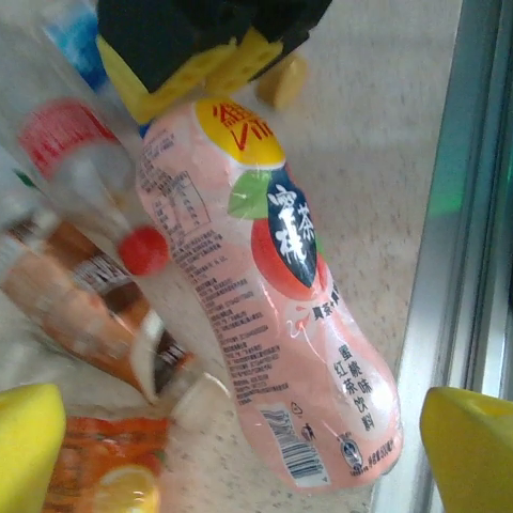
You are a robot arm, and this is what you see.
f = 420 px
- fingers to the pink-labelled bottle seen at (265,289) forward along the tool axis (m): 0.068
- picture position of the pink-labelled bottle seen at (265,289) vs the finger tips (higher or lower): higher
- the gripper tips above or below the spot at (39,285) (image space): below
